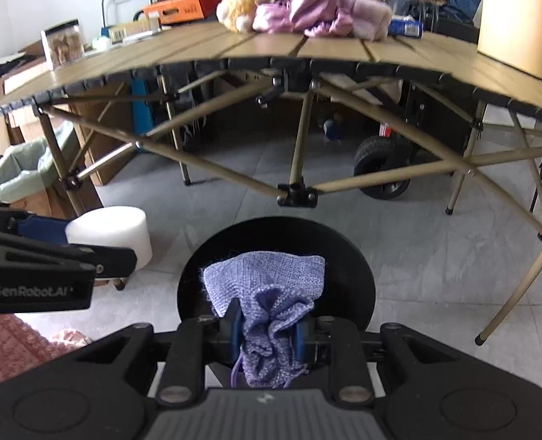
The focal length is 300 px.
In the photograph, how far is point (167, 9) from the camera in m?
0.686

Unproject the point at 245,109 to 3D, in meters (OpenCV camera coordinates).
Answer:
(-0.127, -0.552, 1.448)

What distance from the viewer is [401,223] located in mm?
788

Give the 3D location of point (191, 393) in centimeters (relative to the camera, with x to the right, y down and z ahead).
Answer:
(-1.7, 3.6, 5.5)

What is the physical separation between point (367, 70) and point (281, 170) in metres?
0.822

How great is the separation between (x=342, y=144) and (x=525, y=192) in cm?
78.9

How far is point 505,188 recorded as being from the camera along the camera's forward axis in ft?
2.971

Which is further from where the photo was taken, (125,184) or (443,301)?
(125,184)

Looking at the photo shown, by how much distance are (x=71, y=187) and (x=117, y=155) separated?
5.47 inches

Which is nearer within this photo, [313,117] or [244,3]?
[244,3]

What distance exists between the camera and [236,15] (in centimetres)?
31.6

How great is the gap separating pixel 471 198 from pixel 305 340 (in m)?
1.023

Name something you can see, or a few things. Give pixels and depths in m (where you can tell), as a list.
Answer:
- lilac knitted drawstring pouch (267, 306): 0.116 m
- black round stool seat (351, 265): 0.362 m
- foam block (114, 233): 0.171 m
- black wheeled cart (383, 167)

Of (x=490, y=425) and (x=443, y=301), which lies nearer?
(x=490, y=425)

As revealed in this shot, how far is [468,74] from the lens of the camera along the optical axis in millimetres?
193

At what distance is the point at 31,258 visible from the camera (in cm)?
9.4

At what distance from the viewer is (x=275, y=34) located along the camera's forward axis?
1.021 ft

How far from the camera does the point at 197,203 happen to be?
890mm
